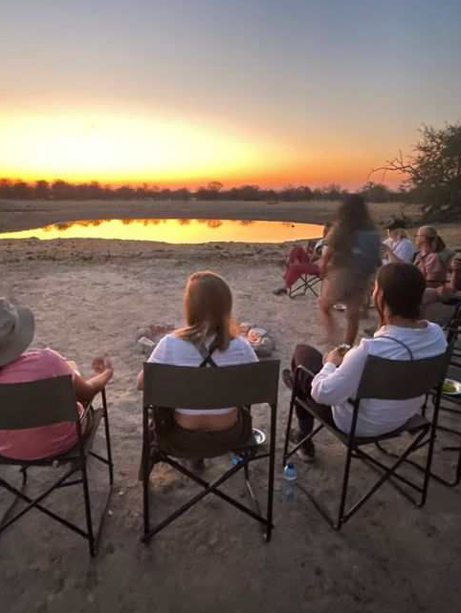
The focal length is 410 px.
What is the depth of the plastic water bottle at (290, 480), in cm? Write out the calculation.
Endpoints: (289, 461), (289, 500)
True span: about 26.8 cm
Span in the image = 500 - 461 = 39 px
Distance from the camera = focal length * true span / span in the image = 410 * 26.8 / 39 = 281.7 cm
